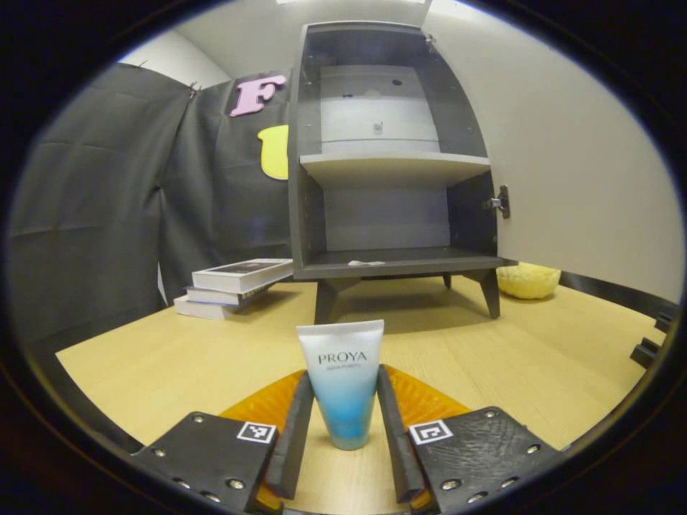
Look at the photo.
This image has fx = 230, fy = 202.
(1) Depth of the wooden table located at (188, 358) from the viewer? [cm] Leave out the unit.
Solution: 28.7
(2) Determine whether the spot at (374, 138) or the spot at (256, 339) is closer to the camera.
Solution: spot at (256, 339)
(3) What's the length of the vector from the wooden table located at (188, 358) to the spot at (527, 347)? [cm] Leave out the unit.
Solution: 56.6
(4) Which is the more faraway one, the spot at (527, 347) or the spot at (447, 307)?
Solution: spot at (447, 307)
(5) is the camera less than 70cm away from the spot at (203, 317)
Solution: Yes.
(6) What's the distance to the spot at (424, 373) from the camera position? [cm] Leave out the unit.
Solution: 25.5
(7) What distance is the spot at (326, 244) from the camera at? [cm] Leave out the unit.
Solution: 63.4
